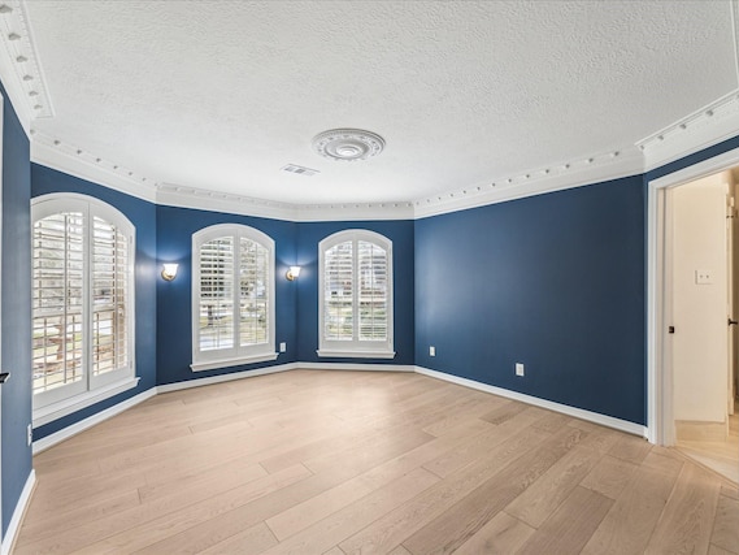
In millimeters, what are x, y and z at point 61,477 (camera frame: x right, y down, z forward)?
(-2161, 1400, 2336)

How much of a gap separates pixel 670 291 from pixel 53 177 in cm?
531

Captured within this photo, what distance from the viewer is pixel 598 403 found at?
348 centimetres

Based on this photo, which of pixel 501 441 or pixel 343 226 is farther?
pixel 343 226

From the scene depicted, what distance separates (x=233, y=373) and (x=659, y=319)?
473cm

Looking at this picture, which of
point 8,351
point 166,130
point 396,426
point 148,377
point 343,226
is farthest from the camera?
point 343,226

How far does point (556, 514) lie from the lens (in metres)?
2.14

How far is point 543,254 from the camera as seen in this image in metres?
3.88

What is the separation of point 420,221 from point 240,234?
2604mm

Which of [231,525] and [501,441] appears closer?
[231,525]

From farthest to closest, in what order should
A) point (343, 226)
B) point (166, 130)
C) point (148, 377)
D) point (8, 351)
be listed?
1. point (343, 226)
2. point (148, 377)
3. point (166, 130)
4. point (8, 351)

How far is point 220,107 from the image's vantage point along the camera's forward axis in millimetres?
2285

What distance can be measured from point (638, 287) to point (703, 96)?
1.56 metres

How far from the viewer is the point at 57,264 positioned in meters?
2.86

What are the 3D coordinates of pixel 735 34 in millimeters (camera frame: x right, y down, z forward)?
(1728, -1151, 1750)

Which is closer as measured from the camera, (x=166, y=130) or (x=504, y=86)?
(x=504, y=86)

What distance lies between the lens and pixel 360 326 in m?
5.37

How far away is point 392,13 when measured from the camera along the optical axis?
5.05 feet

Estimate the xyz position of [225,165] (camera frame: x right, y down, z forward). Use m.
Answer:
(-1.46, -1.12, 3.43)

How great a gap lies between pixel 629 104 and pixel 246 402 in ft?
14.1

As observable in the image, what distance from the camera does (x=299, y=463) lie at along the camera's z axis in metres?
2.62

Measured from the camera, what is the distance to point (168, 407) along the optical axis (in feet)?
12.1

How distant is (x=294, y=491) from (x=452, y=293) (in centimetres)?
323
